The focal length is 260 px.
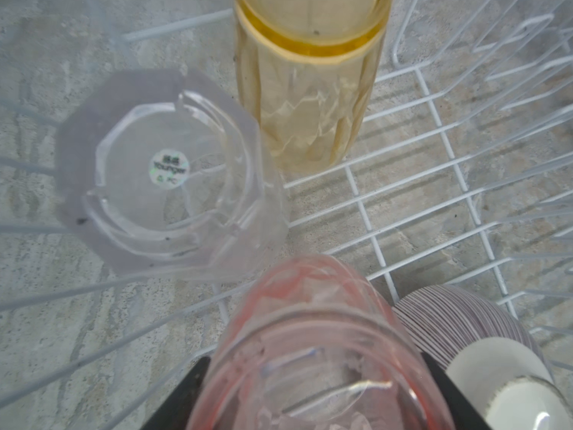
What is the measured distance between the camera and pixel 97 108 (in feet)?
0.304

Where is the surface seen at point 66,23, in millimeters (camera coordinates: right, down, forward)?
(-168, -138, 221)

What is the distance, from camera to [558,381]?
7.20 inches

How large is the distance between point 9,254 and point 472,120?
371 millimetres

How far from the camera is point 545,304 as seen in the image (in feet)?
0.631

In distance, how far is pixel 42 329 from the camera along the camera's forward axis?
7.37 inches

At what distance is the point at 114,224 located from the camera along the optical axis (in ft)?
0.285

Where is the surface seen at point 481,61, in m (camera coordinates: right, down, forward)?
(0.182, -0.133, 0.224)

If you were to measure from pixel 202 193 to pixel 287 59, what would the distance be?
0.056m

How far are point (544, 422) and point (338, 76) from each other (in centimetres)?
17.1

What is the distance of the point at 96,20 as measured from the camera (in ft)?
0.731

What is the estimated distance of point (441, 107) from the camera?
217 mm

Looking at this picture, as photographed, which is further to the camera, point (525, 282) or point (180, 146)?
point (525, 282)

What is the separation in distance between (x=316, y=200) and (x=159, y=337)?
146 mm

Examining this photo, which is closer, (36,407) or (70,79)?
(36,407)

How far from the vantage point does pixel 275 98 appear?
12.0 cm

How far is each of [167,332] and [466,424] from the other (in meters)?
0.184

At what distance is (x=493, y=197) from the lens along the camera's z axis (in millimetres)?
205

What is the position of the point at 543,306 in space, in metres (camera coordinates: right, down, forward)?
(0.218, 0.072, 0.192)

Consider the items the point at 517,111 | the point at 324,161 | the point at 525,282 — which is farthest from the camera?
the point at 517,111

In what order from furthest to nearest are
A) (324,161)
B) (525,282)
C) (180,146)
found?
1. (525,282)
2. (324,161)
3. (180,146)

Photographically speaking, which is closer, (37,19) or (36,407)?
(36,407)
